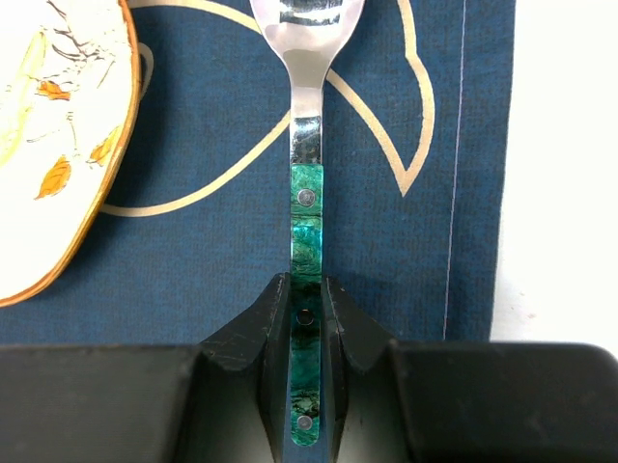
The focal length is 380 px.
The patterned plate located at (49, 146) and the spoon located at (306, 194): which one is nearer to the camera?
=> the spoon
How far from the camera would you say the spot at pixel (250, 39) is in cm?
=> 16.7cm
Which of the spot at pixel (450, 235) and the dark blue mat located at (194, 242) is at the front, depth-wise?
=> the spot at pixel (450, 235)
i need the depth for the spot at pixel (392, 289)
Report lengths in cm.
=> 15.3cm
